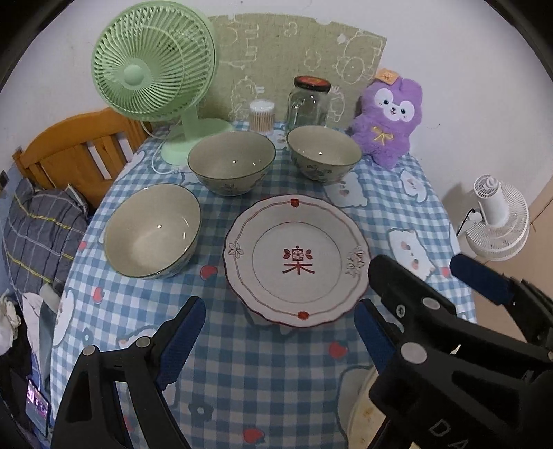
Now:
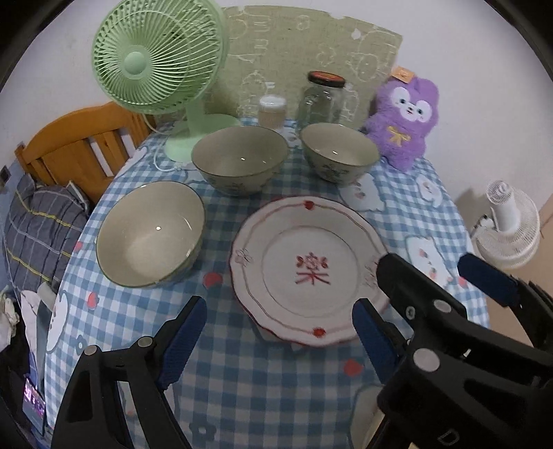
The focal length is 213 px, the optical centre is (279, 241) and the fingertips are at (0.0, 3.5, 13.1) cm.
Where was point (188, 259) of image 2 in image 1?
[186, 254]
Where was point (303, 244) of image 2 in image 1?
[289, 238]
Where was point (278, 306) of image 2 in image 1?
[267, 293]
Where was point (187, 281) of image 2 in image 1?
[186, 273]
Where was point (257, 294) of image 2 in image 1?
[248, 282]
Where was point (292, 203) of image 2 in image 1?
[279, 201]
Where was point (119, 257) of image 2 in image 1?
[124, 252]
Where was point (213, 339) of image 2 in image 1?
[210, 325]
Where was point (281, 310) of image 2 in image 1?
[270, 297]
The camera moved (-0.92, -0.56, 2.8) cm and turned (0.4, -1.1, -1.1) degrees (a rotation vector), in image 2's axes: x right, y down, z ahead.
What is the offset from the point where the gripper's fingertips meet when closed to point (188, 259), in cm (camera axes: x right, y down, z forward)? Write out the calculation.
In image 1: (186, 254)
Lens distortion: small
With the camera's turn undone = (186, 254) rotated by (-0.4, 1.1, 1.1) degrees = (191, 254)
Parallax in y = 254 - 259 = -5 px, too small to triangulate
Depth ≈ 17.6 cm
Right of the camera ≈ -8.0 cm
Down from the camera ≈ 1.7 cm
Offset = (right, down, depth) - fingertips = (-8.0, 1.7, 17.6) - (0.0, 3.5, 13.1) = (-8.0, -1.8, 4.5) cm
If I closed now, would that point be between the fingertips? no
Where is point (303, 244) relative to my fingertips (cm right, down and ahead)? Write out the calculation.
In image 1: (289, 238)
Lens distortion: too large to triangulate
Depth ≈ 25.7 cm
Right of the camera = (x - centre x) * depth / focal length = (303 - 279) * 25.7 / 213 = 2.9 cm
Down from the camera = (y - centre y) * depth / focal length = (244 - 241) * 25.7 / 213 = 0.4 cm
Offset = (right, down, depth) - fingertips = (2.9, 0.4, 25.7) - (0.0, 3.5, 13.1) = (2.9, -3.1, 12.6) cm
If I closed now, would that point be between the fingertips? no
